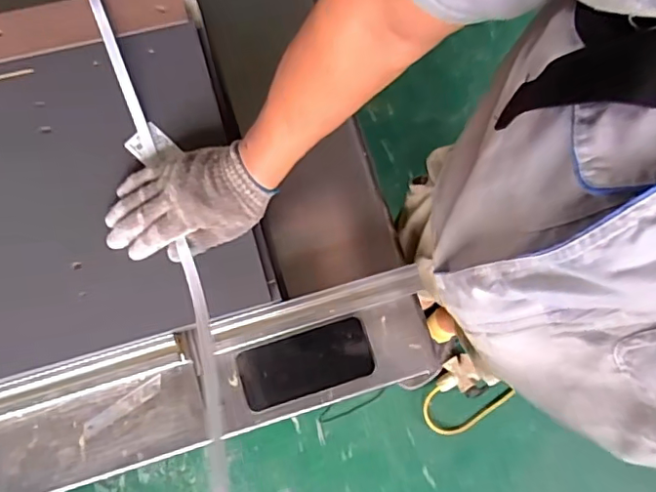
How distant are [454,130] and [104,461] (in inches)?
48.14

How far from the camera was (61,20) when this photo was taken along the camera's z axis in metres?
0.65

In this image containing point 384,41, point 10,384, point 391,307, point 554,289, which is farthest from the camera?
point 391,307

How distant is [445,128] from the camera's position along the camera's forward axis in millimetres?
1535

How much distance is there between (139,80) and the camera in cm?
66.0

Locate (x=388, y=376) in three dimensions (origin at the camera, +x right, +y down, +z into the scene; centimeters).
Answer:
(7.2, 15.6, 67.3)

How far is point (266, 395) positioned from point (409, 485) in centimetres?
86.2

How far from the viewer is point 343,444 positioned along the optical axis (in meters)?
1.36

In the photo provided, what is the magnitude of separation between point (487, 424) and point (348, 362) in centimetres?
85.5

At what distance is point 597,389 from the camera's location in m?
0.41

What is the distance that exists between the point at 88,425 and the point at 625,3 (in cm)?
64.3

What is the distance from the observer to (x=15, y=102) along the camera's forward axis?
641 mm

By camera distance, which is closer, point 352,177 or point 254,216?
point 254,216

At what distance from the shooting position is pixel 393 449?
1.37 meters

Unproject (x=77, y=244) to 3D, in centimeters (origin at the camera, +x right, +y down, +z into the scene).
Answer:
(-27.1, -0.2, 60.6)

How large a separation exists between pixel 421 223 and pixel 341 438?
83.3 cm

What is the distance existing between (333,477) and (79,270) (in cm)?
95.5

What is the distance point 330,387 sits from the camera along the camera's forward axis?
65.4 centimetres

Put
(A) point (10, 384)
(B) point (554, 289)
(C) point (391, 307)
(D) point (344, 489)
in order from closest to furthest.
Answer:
(B) point (554, 289), (A) point (10, 384), (C) point (391, 307), (D) point (344, 489)

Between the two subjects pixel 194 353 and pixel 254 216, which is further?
pixel 194 353

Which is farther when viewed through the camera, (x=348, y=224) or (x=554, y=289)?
(x=348, y=224)

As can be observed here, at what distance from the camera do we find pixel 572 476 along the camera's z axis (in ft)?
4.39

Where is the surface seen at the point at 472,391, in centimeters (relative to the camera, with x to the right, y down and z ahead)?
(35.5, 35.8, 137.6)
